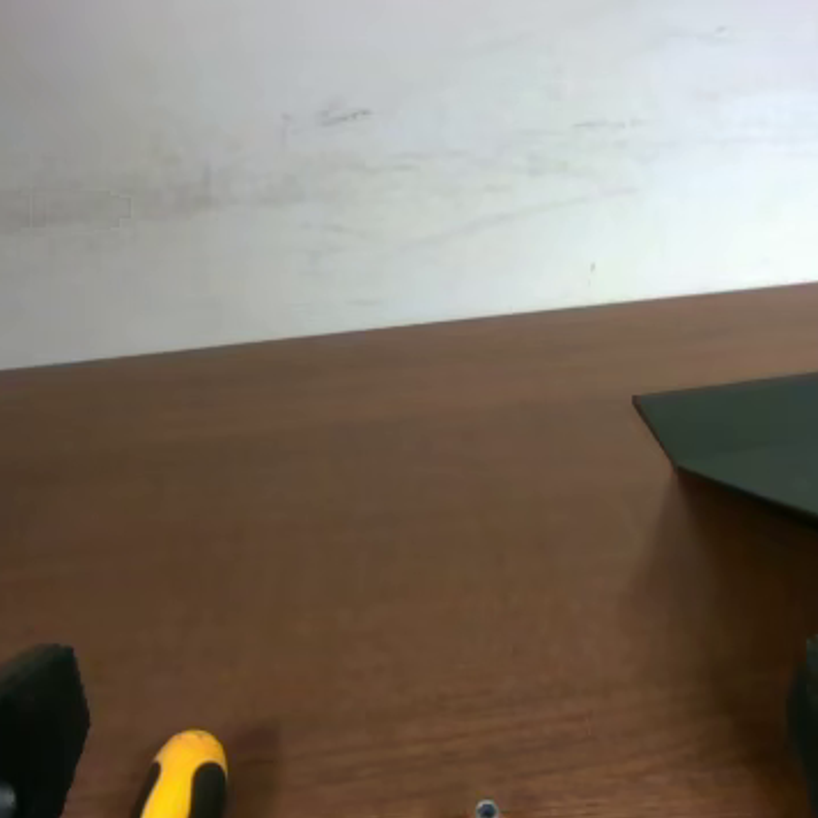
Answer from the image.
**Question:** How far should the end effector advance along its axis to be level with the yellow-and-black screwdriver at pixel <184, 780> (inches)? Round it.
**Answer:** Approximately 4 inches.

